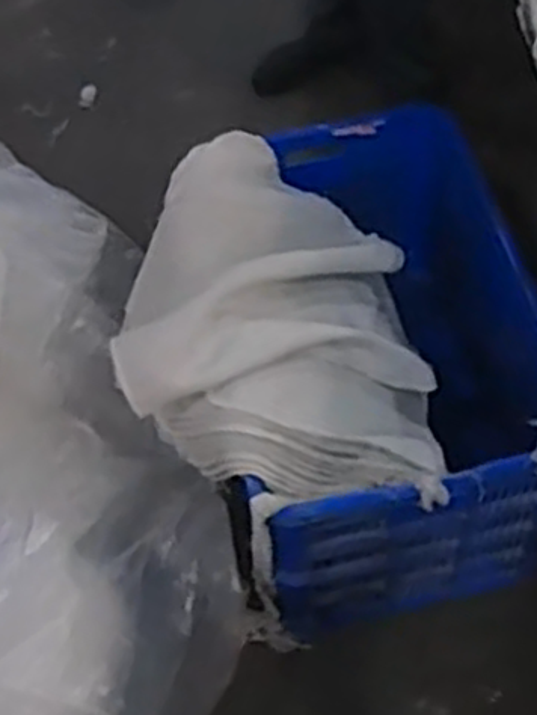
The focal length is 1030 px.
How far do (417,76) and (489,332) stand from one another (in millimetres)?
559

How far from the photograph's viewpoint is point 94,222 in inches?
56.05

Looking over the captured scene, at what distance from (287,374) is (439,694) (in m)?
0.552

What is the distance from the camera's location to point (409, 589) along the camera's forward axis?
1.409 meters

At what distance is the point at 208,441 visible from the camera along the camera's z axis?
1216 millimetres

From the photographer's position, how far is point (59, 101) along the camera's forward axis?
2.091 metres

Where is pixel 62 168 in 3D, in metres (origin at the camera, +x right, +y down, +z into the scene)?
(-0.378, -0.348, 1.887)

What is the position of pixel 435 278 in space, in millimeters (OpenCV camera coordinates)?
(262, -124, 1604)

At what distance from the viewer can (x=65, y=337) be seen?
1369mm

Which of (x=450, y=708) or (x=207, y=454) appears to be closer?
(x=207, y=454)

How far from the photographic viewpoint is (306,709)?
1374mm

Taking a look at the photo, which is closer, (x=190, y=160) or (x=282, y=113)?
(x=190, y=160)

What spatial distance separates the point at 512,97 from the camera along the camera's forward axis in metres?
1.826

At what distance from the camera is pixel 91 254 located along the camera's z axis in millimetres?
1412

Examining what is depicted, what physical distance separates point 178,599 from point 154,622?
0.038 m

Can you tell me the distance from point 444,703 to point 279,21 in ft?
4.579

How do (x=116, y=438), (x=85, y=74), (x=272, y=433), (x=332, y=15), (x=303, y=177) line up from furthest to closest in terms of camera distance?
(x=85, y=74) → (x=332, y=15) → (x=303, y=177) → (x=116, y=438) → (x=272, y=433)

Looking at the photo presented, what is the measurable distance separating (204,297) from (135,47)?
1157mm

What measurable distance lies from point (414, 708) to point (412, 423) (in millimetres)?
375

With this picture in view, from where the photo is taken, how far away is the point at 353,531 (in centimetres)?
122.1

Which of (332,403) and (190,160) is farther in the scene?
(190,160)

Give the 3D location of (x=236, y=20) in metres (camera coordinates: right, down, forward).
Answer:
(-0.068, -0.710, 2.150)

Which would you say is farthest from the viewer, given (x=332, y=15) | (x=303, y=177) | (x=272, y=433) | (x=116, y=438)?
(x=332, y=15)
